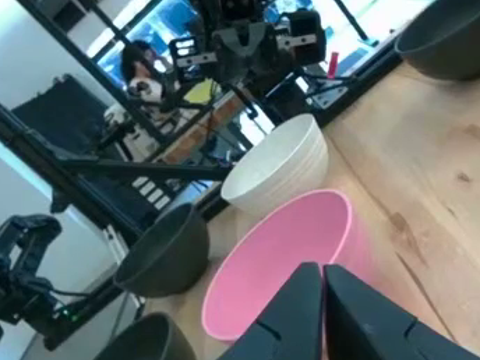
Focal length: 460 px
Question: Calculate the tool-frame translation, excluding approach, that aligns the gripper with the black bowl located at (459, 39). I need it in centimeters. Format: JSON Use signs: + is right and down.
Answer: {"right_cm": 16.3, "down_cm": -5.2}

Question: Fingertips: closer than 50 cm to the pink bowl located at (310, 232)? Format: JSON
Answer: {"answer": true}

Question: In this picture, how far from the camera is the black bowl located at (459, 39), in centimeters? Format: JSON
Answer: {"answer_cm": 46.2}

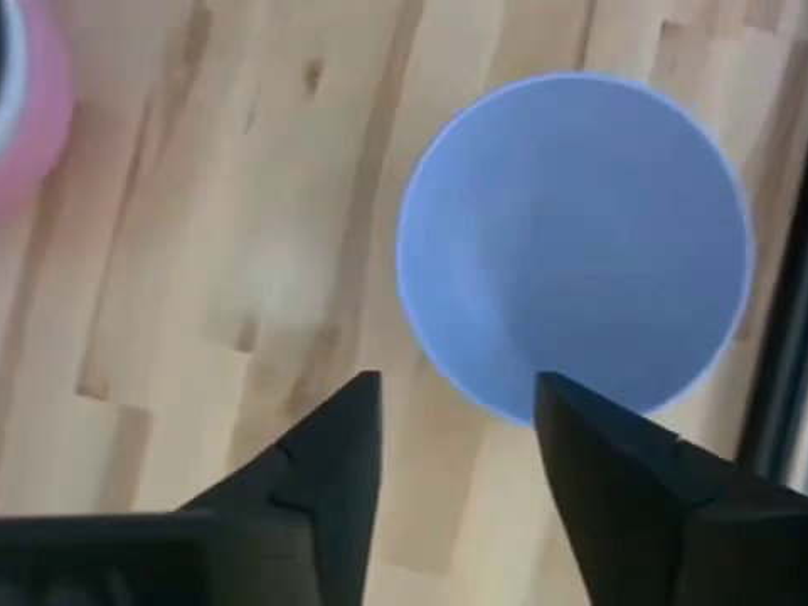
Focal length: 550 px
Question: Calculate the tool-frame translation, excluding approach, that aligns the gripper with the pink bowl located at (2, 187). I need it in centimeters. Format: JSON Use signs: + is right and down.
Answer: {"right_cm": -19.7, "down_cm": -1.8}

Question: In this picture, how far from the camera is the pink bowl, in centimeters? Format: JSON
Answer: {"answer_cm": 24.1}

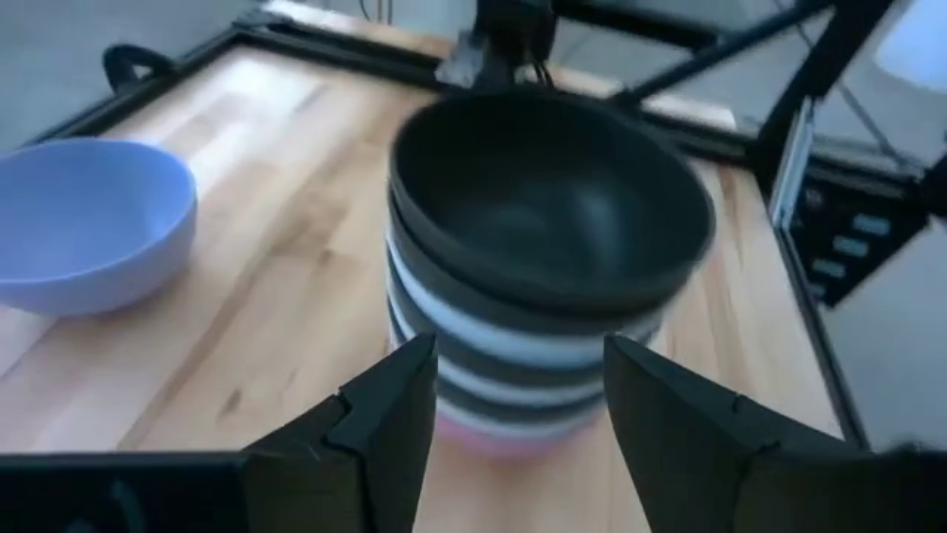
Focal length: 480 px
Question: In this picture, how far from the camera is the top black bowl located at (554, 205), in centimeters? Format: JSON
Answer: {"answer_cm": 28.4}

